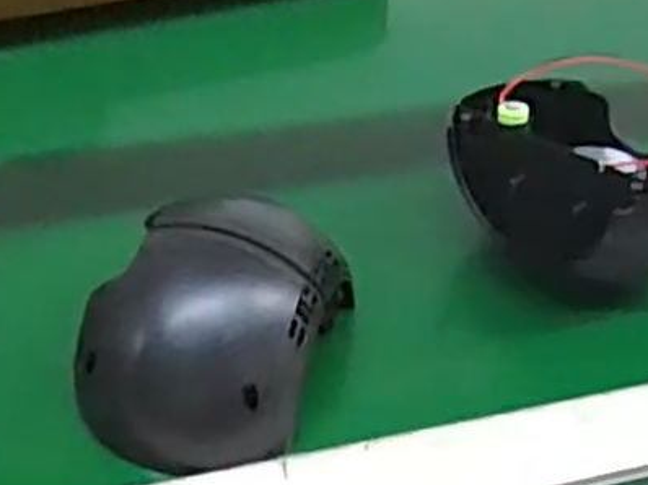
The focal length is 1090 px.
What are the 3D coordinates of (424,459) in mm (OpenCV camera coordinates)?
(39, 84, 422)

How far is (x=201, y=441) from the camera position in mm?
431

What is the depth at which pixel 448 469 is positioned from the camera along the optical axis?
1.369 feet

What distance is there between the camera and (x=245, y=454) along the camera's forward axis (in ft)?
1.417

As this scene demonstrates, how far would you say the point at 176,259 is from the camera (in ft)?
1.443

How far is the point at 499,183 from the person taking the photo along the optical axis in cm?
50.2

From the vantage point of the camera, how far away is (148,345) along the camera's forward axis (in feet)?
1.426

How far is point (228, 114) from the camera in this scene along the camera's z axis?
789mm

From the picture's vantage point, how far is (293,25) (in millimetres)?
772

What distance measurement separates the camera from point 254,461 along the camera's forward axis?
1.417 ft
